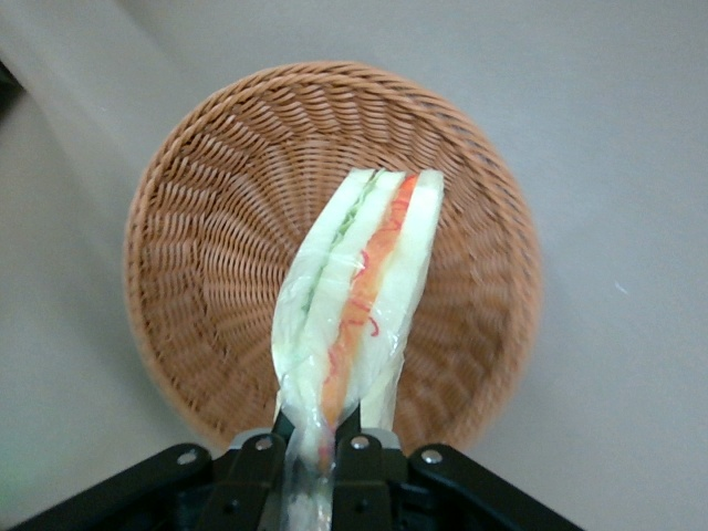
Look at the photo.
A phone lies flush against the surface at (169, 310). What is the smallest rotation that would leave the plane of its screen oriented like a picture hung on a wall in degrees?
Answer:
32
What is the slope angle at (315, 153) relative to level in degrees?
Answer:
1
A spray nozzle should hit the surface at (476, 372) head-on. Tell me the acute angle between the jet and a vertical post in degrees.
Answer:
63
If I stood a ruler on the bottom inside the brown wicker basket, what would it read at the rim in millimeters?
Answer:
43
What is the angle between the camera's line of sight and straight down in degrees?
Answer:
13
